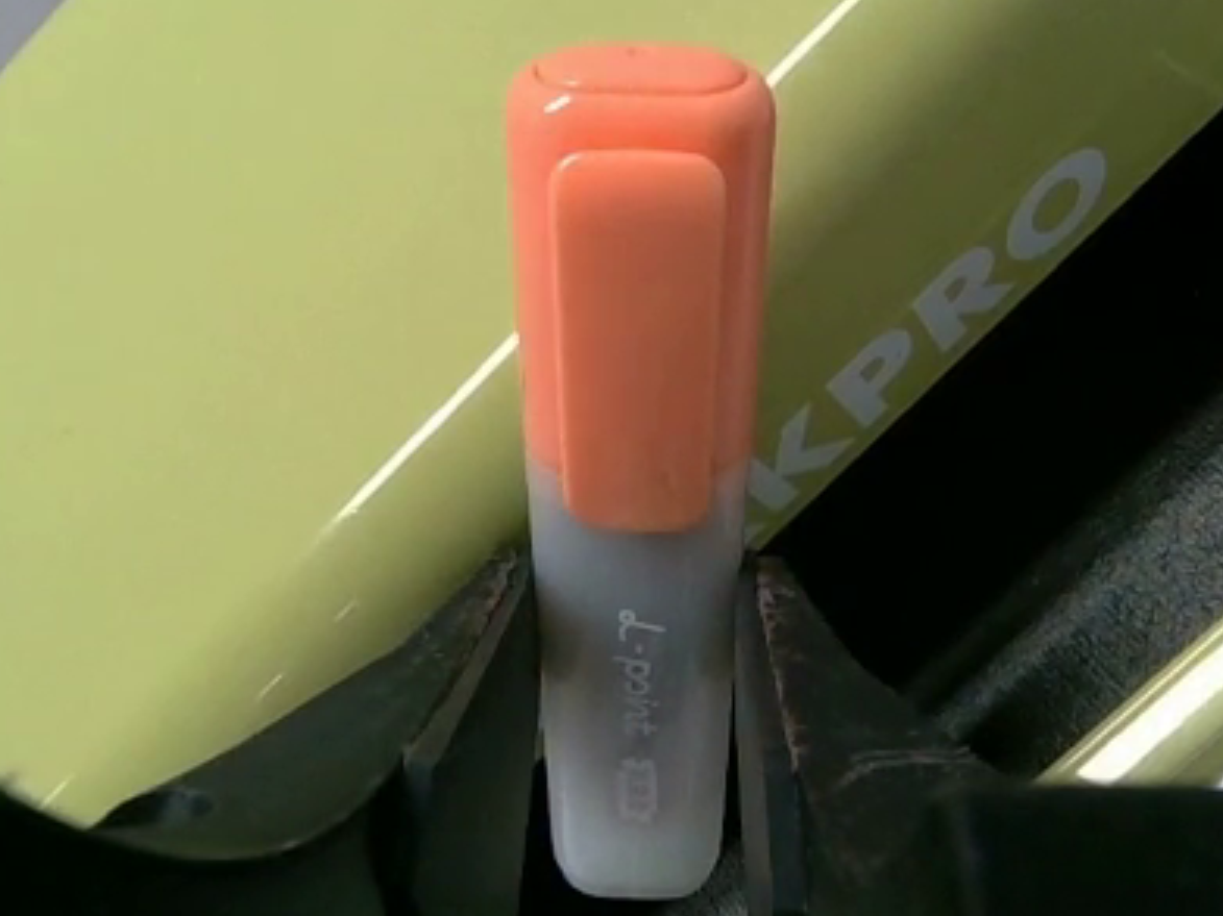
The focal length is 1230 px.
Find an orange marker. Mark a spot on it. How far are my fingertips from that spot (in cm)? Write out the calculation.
Where the fingertips would meet: pixel (639, 585), depth ≈ 14.9 cm
Orange marker: pixel (639, 139), depth ≈ 10.0 cm
Ahead = object depth - fingertip depth = 10.0 - 14.9 = -4.9 cm
Right of the fingertips ≈ 0.2 cm
Down from the fingertips ≈ -4.2 cm
Straight-line distance = √(ahead² + right² + down²) = √((-4.9)² + 0.2² + (-4.2)²) = 6.5 cm
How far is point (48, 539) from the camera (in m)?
0.17
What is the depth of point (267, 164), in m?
0.17
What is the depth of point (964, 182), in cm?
15.1
